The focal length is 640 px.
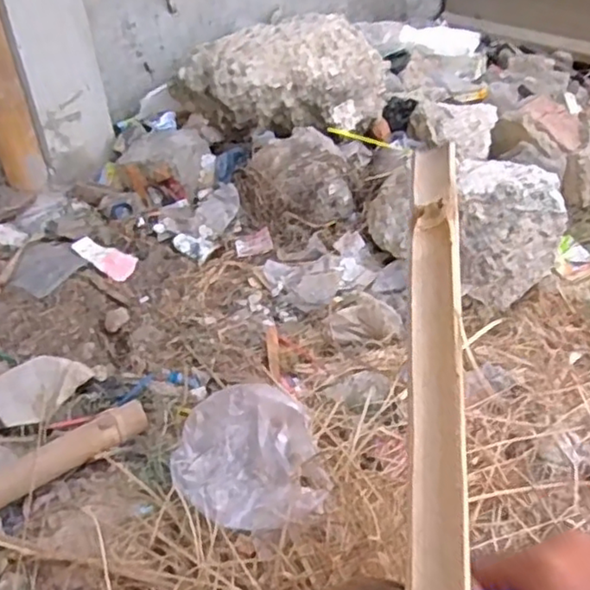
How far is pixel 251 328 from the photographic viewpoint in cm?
113.7

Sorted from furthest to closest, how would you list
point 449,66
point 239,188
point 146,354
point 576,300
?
point 449,66 > point 239,188 > point 576,300 > point 146,354

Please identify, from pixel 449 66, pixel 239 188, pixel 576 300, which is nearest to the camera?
pixel 576 300

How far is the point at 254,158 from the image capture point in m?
1.37

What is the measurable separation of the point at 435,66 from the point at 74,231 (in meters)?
1.01

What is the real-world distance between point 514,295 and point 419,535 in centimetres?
95.7

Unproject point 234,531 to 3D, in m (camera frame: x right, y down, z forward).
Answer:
(-0.076, 0.298, 0.805)

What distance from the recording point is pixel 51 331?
3.771ft

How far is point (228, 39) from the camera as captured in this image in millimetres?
1426

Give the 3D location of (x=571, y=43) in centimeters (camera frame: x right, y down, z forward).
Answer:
(80.6, -73.3, 187.6)

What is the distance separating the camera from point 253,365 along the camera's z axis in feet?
3.50

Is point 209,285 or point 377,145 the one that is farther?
point 377,145

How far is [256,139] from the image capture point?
1.41 m

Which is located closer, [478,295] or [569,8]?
[478,295]

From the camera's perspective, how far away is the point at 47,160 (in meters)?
1.42

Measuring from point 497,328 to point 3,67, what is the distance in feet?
3.46

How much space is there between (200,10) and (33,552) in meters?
1.28

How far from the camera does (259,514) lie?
2.710 feet

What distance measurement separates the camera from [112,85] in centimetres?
148.8

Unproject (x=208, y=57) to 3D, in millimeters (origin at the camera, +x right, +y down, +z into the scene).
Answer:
(-187, -516, 1418)

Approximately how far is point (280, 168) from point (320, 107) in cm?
18.3

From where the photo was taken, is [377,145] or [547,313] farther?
[377,145]

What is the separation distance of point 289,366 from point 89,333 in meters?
0.37
